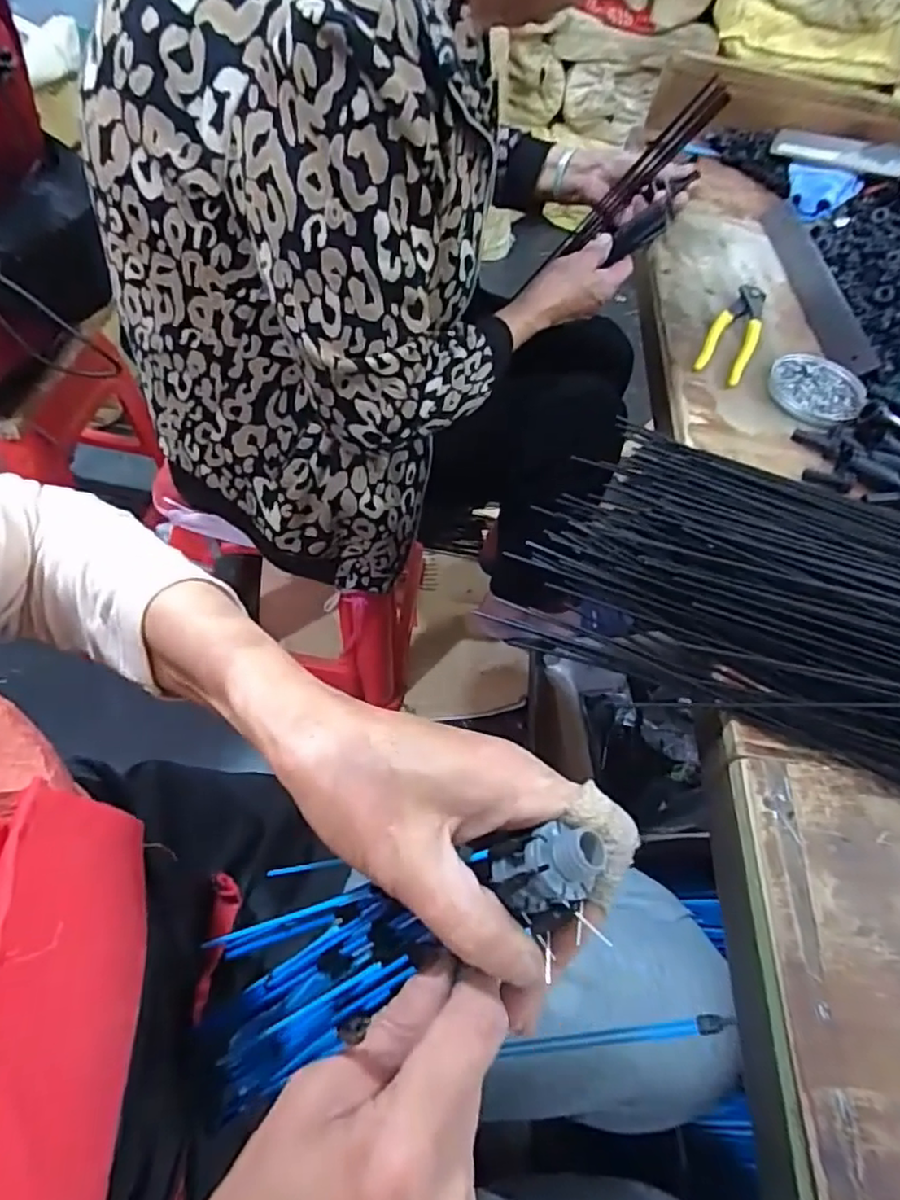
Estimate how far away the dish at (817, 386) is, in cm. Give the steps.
Edge pixels: (767, 391), (866, 391)
Real span parallel to the image plane ~ 9.5 cm
Span in pixels = 866 - 767 = 99 px
Focal length ~ 640 px
Distance = focal length * real span / span in pixels = 640 * 9.5 / 99 = 61.4 cm
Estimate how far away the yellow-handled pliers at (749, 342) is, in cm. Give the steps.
Edge pixels: (765, 297), (725, 386)
Real span parallel to the image plane ~ 9.8 cm
Span in pixels = sqrt((765 - 725)**2 + (386 - 297)**2) = 98 px
Distance = focal length * real span / span in pixels = 640 * 9.8 / 98 = 64.0 cm
